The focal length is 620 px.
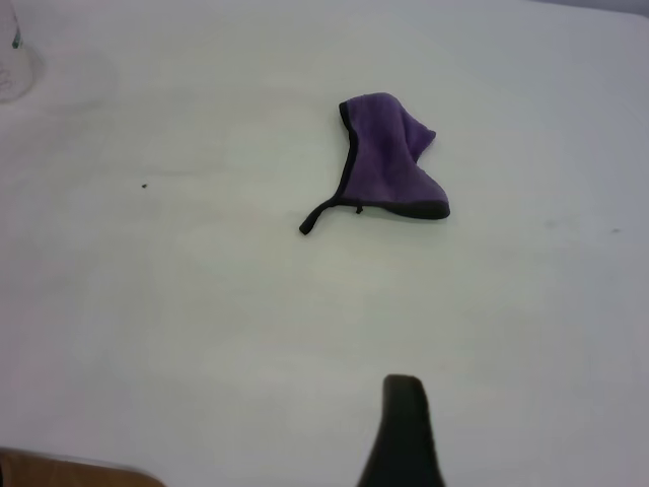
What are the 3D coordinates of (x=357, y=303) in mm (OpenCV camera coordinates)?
(32, 46, 515)

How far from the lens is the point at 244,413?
18.39 inches

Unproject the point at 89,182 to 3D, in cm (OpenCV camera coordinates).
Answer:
(-21.0, -6.1, 57.0)

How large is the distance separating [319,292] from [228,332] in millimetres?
82

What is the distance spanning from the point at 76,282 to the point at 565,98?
50.4cm

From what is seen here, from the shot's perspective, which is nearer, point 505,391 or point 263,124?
point 505,391

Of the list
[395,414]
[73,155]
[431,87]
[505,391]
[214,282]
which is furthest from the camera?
[431,87]

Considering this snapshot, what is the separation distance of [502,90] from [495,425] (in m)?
0.349

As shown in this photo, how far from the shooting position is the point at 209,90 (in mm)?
632

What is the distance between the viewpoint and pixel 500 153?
600 millimetres

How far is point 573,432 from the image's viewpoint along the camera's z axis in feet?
1.529

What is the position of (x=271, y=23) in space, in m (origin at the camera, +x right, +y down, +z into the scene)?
(-0.053, -0.249, 0.685)

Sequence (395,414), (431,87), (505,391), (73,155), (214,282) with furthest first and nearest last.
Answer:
(431,87)
(73,155)
(214,282)
(505,391)
(395,414)

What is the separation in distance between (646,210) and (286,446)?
1.272ft

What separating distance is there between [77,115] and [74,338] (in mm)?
237

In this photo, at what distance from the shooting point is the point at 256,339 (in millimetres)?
497

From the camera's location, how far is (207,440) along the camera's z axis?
456mm

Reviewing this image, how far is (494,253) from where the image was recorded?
543 mm

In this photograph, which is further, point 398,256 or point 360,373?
point 398,256

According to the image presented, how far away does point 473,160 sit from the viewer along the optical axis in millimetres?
595

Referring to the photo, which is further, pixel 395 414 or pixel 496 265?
pixel 496 265

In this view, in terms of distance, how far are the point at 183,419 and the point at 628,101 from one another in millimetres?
532

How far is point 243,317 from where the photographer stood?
0.507 meters
